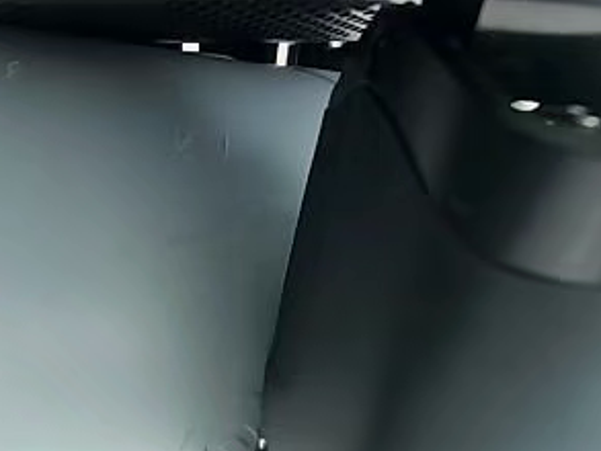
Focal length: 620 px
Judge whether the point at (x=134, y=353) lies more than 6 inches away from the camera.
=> no
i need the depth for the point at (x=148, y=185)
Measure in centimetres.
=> 9
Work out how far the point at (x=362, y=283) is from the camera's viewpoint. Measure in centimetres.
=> 7
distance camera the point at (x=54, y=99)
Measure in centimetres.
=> 8
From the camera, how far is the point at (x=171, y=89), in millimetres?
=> 92
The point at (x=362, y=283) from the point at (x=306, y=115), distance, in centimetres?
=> 3
